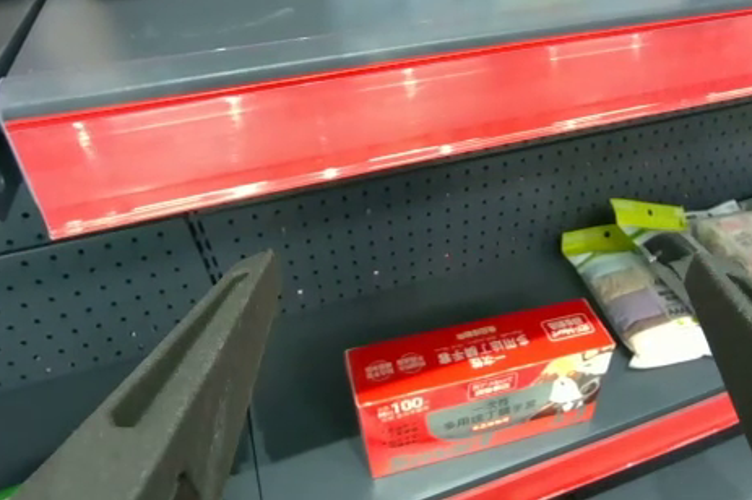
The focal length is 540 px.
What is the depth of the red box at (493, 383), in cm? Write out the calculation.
True size ≈ 23.0 cm
Opposite edges: (358, 414), (609, 358)
Apparent size = sqrt((609 - 358)^2 + (414 - 358)^2) = 257 px
Depth = focal length * true size / apparent size = 540 * 23.0 / 257 = 48.3 cm
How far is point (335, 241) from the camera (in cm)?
65.5
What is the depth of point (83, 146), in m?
0.184
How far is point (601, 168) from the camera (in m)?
0.721
